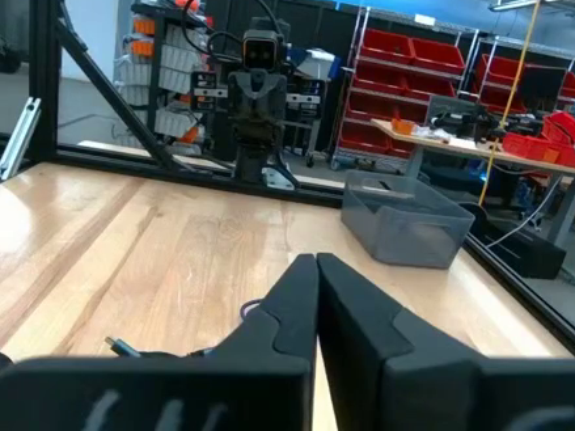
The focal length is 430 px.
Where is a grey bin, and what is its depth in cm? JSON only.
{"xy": [405, 220], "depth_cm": 55.1}
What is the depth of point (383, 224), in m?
0.559
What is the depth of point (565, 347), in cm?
45.0
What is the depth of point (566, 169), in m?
2.417
